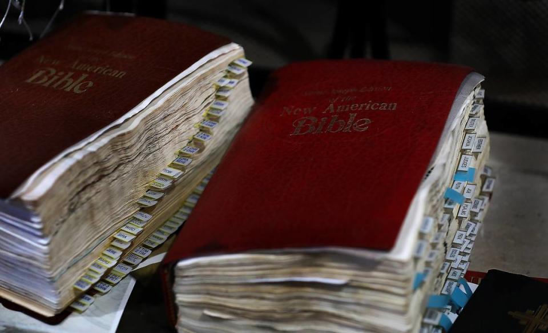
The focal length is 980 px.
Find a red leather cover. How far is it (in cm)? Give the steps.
Location: (324, 160)
Edges: (164, 260), (468, 68)
Size in the image = sqrt((468 - 164)^2 + (260 - 68)^2) = 360 px
True size: about 20.0 cm
Distance from the camera = focal length * true size / size in the image = 980 * 20.0 / 360 = 54.4 cm
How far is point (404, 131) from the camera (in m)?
0.552
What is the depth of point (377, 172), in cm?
52.3
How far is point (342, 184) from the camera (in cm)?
52.1
